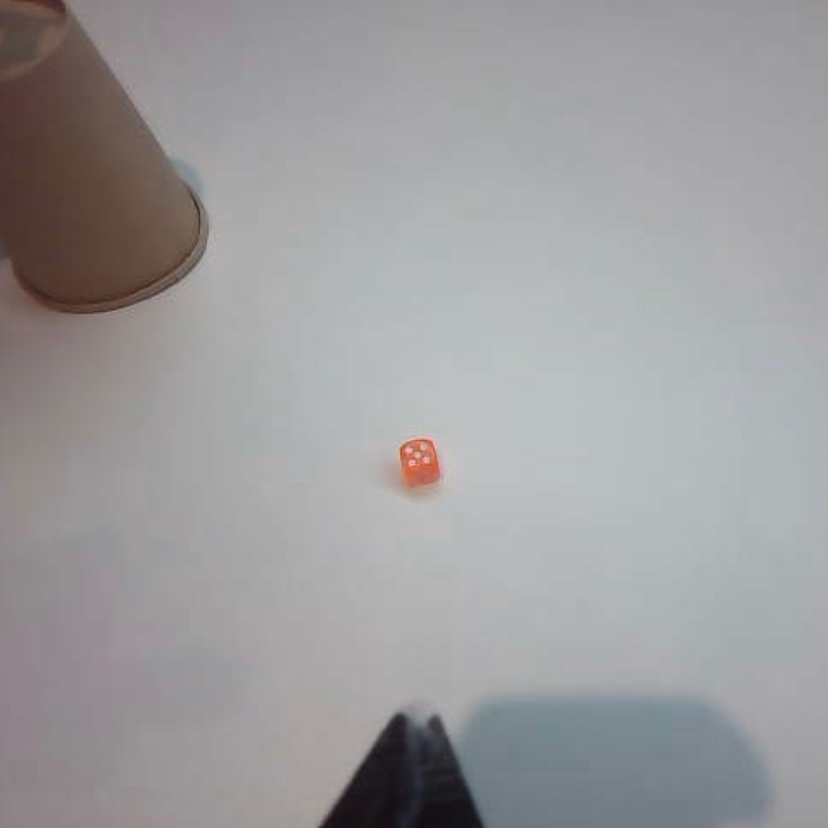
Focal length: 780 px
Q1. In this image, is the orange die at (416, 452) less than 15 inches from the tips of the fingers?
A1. yes

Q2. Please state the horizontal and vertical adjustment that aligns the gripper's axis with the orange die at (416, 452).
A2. 0.7 inches to the left, 2.6 inches down

